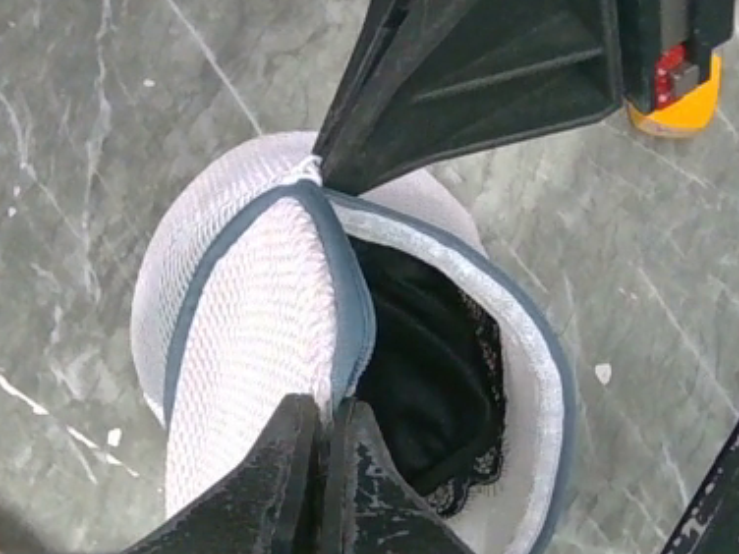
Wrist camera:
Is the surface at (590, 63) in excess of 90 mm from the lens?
yes

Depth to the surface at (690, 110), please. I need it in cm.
about 44.0 cm

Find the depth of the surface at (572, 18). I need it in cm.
about 20.7 cm

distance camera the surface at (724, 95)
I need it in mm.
about 464 mm

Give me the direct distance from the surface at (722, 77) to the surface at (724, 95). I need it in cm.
about 1.0 cm

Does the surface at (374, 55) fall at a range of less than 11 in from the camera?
yes

